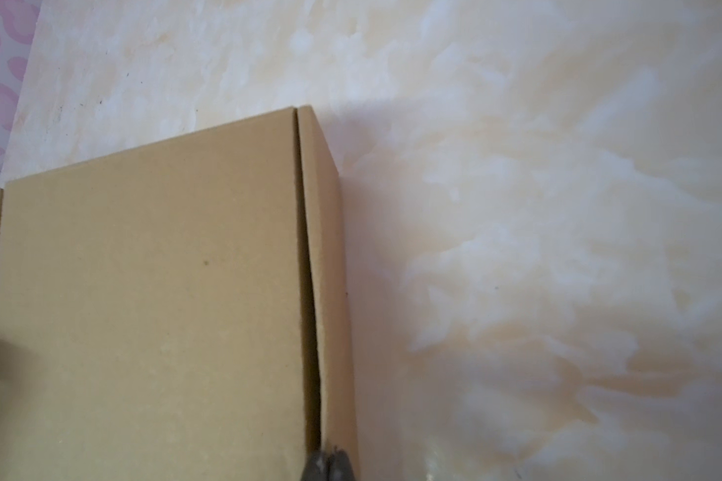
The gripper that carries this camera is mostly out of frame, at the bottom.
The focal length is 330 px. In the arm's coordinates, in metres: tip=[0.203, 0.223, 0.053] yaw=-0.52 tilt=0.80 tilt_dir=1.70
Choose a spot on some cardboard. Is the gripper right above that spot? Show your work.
Cardboard: at (165, 376)
Where the gripper would land: (390, 431)
Offset right in the picture ≈ -0.059 m
Offset up in the picture ≈ 0.023 m
Picture right, in the arm's axes = (cos(yaw), sin(yaw)) = (cos(-0.52), sin(-0.52)) = (0.868, -0.497)
Picture up, in the arm's axes = (-sin(yaw), cos(yaw)) = (0.497, 0.868)
Move = offset right · picture right + offset up · picture up = -0.059 · (0.868, -0.497) + 0.023 · (0.497, 0.868) = (-0.040, 0.049) m
Goal = tip + move = (0.203, 0.223) + (-0.040, 0.049) = (0.163, 0.272) m
Length of the move = √((-0.040)² + 0.049²) = 0.063 m
Lined up (within 0.02 m)? 0.063 ≥ 0.02, so no
